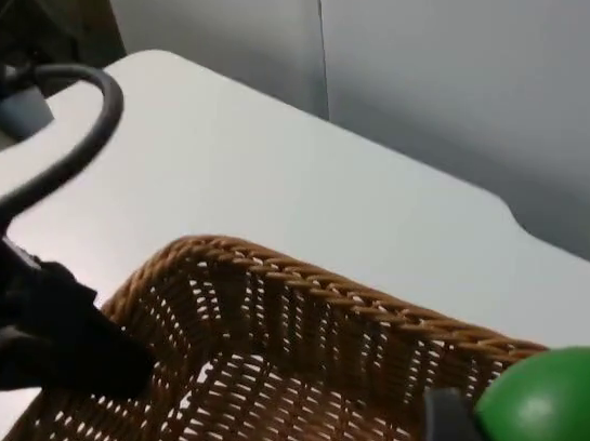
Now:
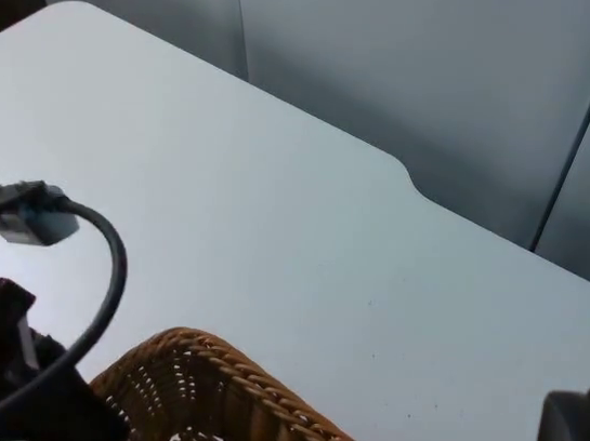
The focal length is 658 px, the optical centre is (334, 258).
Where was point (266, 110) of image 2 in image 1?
[348, 148]
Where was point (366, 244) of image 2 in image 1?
[463, 287]
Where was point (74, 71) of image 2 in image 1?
[151, 116]
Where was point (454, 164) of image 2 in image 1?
[558, 200]
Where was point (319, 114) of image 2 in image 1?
[403, 152]
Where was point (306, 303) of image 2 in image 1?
hidden
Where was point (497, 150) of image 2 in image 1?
out of view
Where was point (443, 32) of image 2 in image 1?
[547, 50]
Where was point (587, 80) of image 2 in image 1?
out of view
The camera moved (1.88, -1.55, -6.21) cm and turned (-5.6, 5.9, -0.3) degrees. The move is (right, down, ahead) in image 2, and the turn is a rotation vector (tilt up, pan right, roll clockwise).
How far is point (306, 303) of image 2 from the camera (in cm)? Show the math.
Match in image 1: hidden, so can't triangulate
Depth ≈ 54.8 cm
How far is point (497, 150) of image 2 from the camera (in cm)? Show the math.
Match in image 1: out of view, so can't triangulate
Depth ≈ 62.6 cm
